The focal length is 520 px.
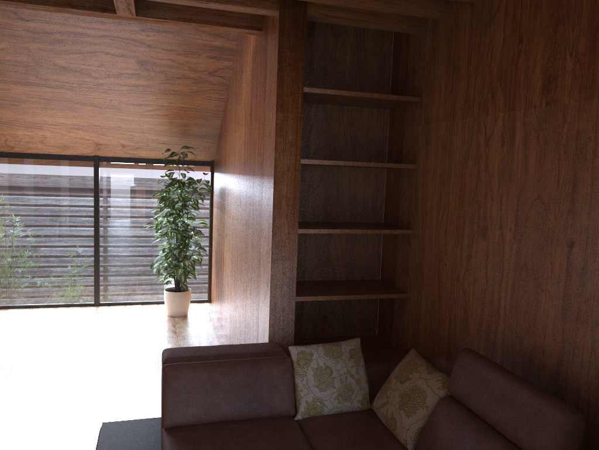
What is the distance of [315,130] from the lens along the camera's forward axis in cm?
323

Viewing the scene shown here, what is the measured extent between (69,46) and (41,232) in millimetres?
2113

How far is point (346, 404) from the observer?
2.50m

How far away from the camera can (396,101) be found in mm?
2979

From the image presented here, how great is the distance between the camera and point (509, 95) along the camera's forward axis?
221cm

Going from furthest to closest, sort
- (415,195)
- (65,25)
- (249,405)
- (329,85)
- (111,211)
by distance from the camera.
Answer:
(111,211) > (65,25) > (329,85) > (415,195) > (249,405)

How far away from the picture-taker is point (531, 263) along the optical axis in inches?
81.7

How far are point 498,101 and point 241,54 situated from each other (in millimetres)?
2184

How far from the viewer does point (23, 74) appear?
413 cm

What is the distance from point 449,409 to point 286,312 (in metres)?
1.06

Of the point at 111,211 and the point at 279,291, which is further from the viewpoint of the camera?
the point at 111,211

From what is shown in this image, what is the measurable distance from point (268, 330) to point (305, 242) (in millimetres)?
672

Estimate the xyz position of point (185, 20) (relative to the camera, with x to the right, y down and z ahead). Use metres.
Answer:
(-0.70, -1.18, 2.96)

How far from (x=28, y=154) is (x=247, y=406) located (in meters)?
3.96

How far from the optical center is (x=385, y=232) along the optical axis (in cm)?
298

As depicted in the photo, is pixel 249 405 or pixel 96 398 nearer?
pixel 249 405

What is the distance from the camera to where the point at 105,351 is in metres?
4.11

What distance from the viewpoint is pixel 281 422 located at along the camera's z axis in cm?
240

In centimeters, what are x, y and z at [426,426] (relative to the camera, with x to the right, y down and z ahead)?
(50, 83, 217)

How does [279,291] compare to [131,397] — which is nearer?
[279,291]

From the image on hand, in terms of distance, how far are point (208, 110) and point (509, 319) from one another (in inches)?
137

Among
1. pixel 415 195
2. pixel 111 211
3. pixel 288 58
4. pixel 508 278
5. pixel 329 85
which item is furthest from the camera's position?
pixel 111 211

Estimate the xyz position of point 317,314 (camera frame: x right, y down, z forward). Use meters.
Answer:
(0.06, 0.56, 3.37)
